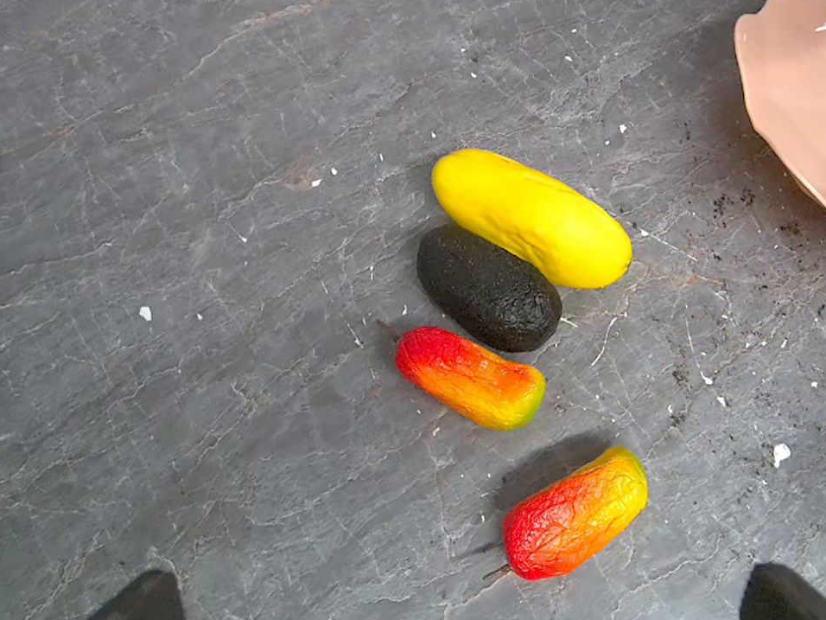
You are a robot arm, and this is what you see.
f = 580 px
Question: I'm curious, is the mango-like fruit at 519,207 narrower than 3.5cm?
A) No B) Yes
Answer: A

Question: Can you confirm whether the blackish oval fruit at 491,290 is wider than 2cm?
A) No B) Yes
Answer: B

